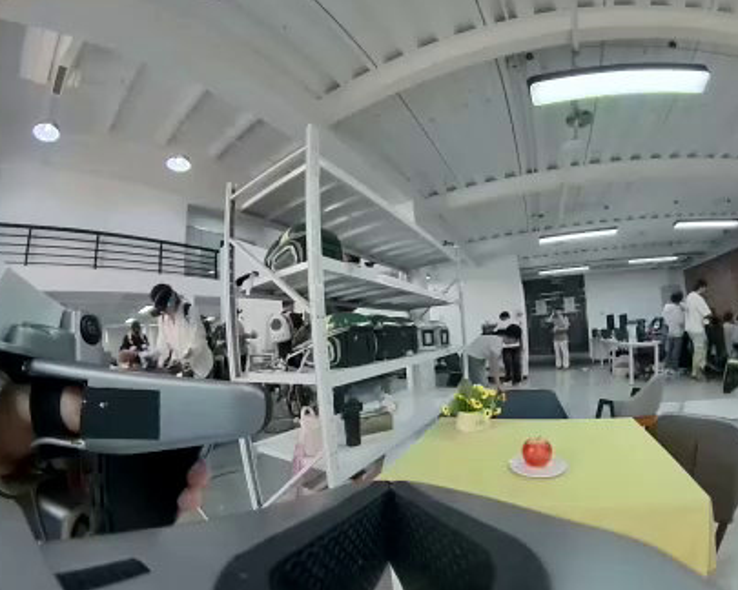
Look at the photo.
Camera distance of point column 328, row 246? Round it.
about 1.35 m
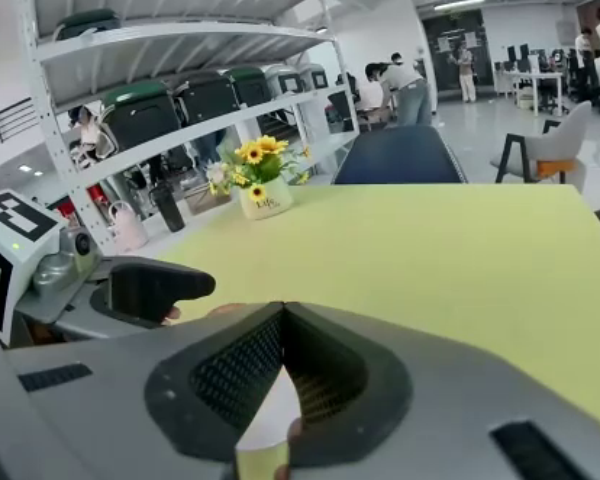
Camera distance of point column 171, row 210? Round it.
about 0.80 m
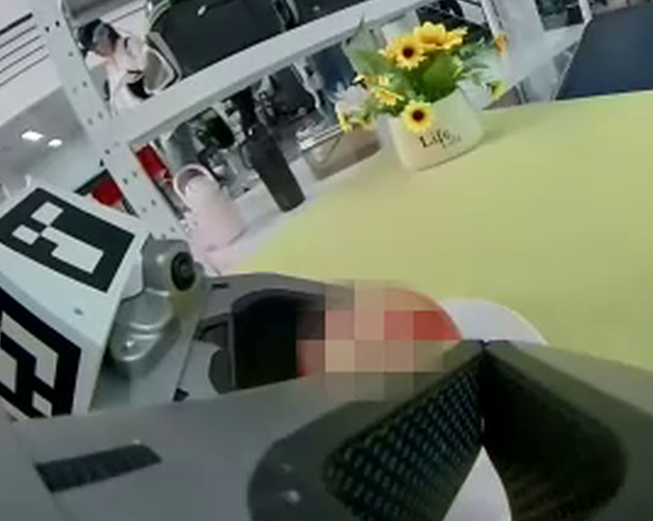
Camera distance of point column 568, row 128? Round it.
about 0.34 m
